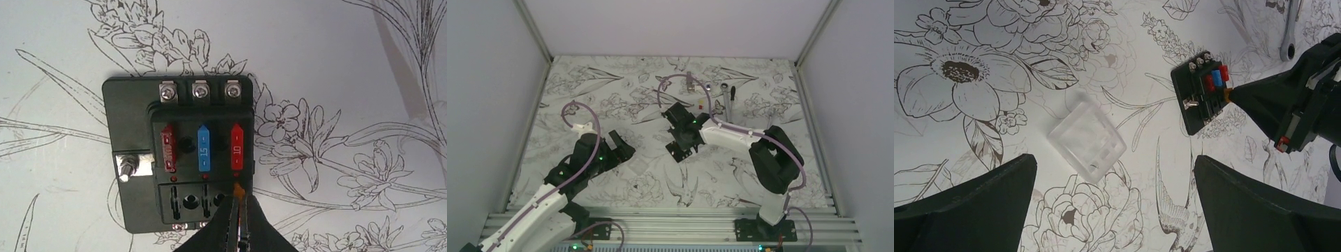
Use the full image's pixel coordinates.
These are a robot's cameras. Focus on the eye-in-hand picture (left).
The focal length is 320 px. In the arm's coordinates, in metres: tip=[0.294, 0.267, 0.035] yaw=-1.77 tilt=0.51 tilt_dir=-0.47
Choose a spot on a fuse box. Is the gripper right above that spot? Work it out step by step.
Fuse box: at (184, 164)
Going straight down, the gripper lands at: (227, 192)
Offset right in the image: about -0.019 m
Offset up in the image: about 0.015 m
Image right, in the arm's axes = (cos(yaw), sin(yaw)) = (cos(-1.77), sin(-1.77)) = (-0.198, -0.980)
Image up, in the arm's axes = (-sin(yaw), cos(yaw)) = (0.980, -0.198)
Move = offset right * image right + offset up * image up = -0.019 * (-0.198, -0.980) + 0.015 * (0.980, -0.198) = (0.018, 0.016) m
New position = tip + move = (0.294, 0.267) + (0.018, 0.016) = (0.312, 0.283) m
Length of the move = sqrt(0.018^2 + 0.016^2) = 0.024 m
Lined up (within 0.02 m)? 0.024 >= 0.02, so no
